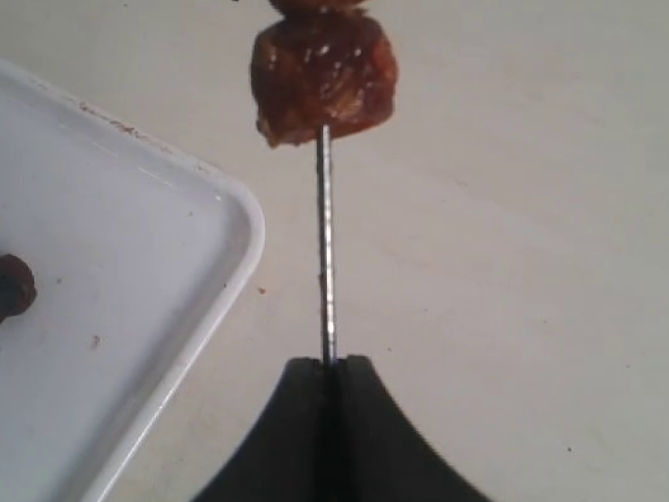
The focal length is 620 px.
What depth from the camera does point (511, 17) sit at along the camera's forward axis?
1.015 feet

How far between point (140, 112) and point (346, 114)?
0.730ft

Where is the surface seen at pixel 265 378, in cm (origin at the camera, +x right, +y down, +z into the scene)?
(-2.7, 5.0, 24.8)

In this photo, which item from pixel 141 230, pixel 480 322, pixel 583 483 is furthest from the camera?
pixel 141 230

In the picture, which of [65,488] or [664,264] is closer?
[65,488]

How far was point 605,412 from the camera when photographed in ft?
0.78

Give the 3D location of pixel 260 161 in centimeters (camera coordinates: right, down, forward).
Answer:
(-3.4, -4.1, 28.5)

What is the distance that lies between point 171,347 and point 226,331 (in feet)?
0.07

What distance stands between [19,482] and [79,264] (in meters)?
0.09

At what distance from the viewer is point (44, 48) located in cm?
31.6

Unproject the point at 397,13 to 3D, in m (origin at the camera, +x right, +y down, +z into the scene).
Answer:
(0.032, -0.120, 0.314)

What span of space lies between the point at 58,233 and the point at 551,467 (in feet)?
0.72

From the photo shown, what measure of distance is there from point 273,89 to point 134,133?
201 mm

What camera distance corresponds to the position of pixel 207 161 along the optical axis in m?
0.29

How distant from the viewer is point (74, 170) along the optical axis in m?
0.28

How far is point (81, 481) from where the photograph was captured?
0.23 metres

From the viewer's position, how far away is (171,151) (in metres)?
0.28

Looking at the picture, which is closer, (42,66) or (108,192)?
(108,192)

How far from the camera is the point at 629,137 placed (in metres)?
0.28

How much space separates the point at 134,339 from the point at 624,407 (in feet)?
0.62

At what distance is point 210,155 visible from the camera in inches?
11.30

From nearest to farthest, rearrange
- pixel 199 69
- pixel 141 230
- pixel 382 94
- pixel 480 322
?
pixel 382 94 → pixel 480 322 → pixel 141 230 → pixel 199 69

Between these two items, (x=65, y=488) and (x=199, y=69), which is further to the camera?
(x=199, y=69)
